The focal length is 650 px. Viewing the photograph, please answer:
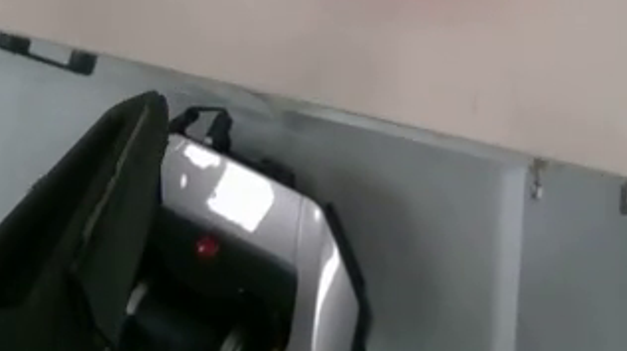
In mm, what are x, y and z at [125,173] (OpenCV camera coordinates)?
(-29, 0, 105)

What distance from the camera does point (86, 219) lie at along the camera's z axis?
0.308 ft

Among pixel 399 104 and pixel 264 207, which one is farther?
pixel 264 207

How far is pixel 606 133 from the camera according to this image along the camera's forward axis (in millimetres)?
269

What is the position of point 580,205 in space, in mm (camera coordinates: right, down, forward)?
(238, 27, 559)

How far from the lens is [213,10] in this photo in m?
0.296

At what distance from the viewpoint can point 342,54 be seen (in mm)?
286

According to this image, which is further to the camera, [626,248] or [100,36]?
[626,248]

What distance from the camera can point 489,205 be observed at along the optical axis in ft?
3.307

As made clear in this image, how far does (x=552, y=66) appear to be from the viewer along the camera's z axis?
27.3cm

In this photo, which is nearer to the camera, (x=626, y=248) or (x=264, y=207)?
(x=626, y=248)

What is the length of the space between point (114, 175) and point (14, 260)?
0.063 feet

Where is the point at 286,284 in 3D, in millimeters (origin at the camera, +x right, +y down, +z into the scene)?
(-33, 145, 879)

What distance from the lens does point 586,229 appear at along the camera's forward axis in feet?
1.731

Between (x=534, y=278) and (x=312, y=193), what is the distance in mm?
393

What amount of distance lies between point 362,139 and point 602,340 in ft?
2.075

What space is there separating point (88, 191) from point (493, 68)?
21.7 cm

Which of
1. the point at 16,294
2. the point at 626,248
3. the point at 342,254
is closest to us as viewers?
the point at 16,294

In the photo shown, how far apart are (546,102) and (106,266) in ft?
0.736

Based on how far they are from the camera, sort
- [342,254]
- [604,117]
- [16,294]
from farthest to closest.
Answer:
[342,254]
[604,117]
[16,294]

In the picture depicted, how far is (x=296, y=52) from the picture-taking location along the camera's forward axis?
0.289m

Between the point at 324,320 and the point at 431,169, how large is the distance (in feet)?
1.027

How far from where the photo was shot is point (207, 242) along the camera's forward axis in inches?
34.98
